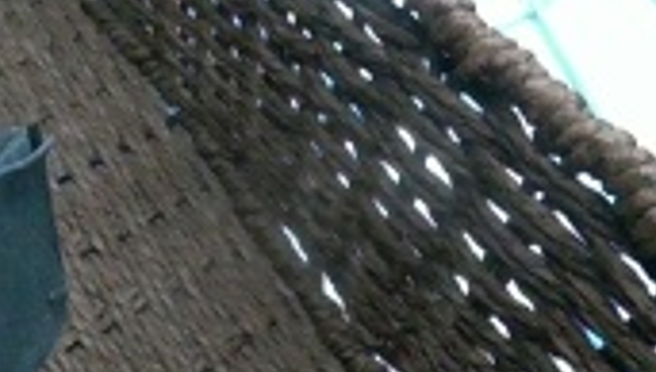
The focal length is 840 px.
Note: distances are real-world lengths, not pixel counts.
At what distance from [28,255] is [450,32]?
86mm

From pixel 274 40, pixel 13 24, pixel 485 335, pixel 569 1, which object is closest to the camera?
pixel 485 335

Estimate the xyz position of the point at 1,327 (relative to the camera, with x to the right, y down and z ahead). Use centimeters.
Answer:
(-3.6, 1.6, 9.0)

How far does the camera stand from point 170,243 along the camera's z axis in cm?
24.8

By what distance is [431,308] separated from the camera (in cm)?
19.5

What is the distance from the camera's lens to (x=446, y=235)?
0.587 ft

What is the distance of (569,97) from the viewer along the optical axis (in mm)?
140

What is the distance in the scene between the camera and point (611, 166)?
0.438 ft

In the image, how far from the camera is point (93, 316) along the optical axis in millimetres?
229

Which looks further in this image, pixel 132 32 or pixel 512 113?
pixel 132 32

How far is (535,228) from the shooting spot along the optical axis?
0.154m

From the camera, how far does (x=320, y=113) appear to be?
0.663 feet

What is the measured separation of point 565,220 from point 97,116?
0.578ft

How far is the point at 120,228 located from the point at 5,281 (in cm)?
16.0

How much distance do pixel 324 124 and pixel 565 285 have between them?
2.93 inches

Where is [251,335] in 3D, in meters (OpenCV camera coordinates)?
(-0.022, 0.042, 0.233)

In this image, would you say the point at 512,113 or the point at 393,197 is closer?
the point at 512,113

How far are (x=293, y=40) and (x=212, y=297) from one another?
82 mm

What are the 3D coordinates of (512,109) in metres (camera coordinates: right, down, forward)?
(0.032, -0.013, 0.147)

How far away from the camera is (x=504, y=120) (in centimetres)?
15.0

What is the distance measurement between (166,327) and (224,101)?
6.8 cm

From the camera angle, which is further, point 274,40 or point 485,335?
point 274,40

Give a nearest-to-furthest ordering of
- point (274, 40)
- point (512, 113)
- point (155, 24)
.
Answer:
point (512, 113) → point (274, 40) → point (155, 24)
